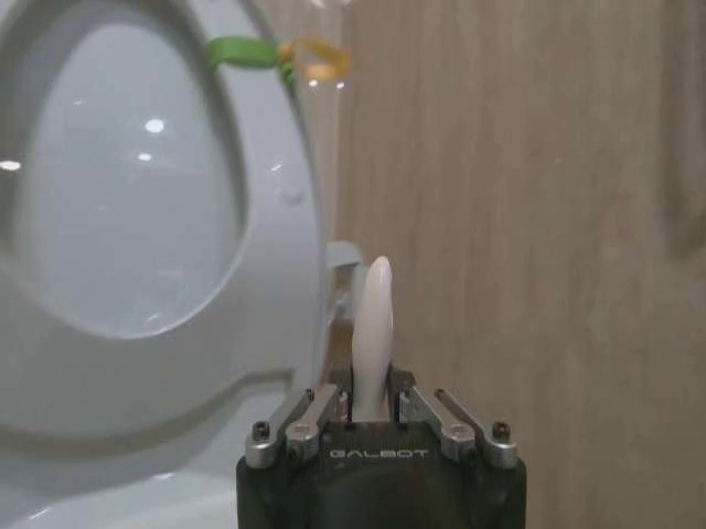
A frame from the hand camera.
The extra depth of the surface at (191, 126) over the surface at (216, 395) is 6.6 cm.
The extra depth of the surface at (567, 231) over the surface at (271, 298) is 11.3 cm.
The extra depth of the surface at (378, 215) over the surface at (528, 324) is 26.1 cm.
